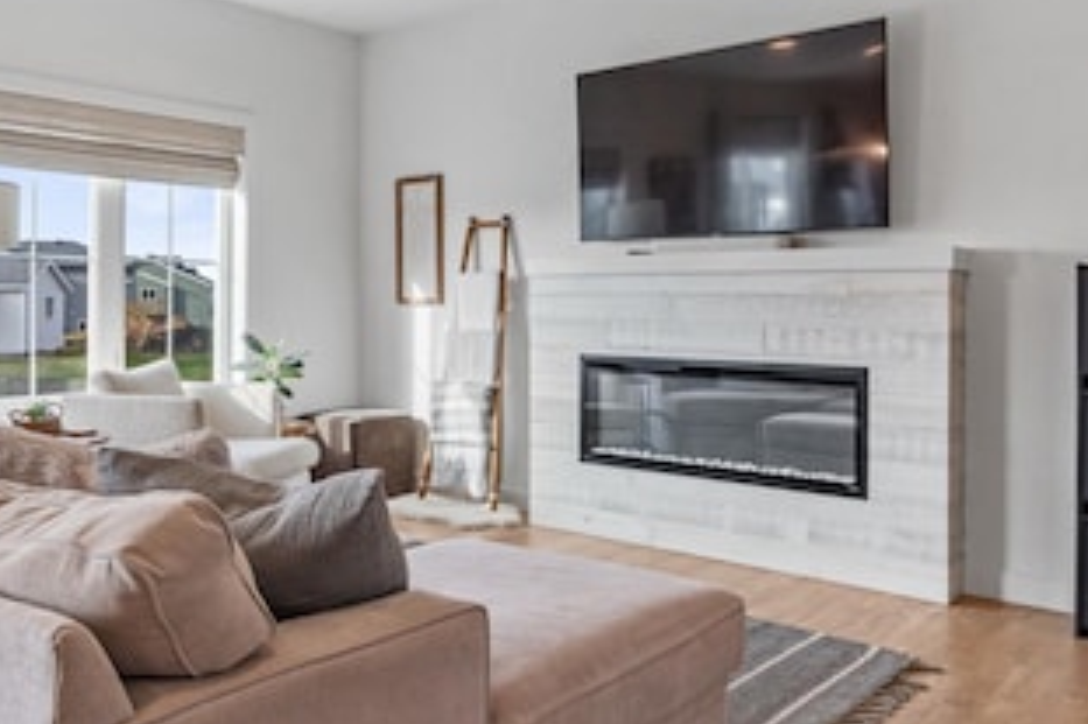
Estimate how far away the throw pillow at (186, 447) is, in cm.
192.6
